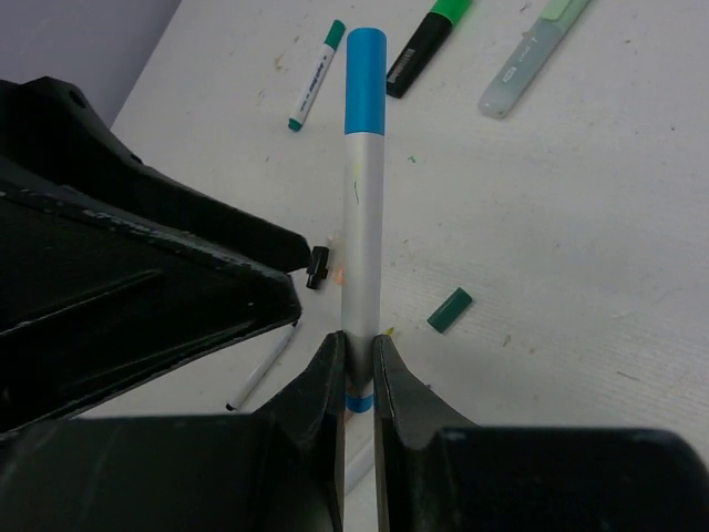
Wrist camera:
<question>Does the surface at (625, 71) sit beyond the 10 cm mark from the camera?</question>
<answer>Yes.</answer>
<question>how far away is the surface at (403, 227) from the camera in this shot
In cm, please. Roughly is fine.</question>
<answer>~32 cm.</answer>
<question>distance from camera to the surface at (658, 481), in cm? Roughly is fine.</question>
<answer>~3 cm.</answer>
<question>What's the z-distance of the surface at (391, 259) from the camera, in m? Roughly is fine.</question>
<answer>~0.32 m.</answer>
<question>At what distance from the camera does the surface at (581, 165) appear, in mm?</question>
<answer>~270 mm.</answer>
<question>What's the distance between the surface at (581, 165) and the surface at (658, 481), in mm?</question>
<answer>~278 mm.</answer>
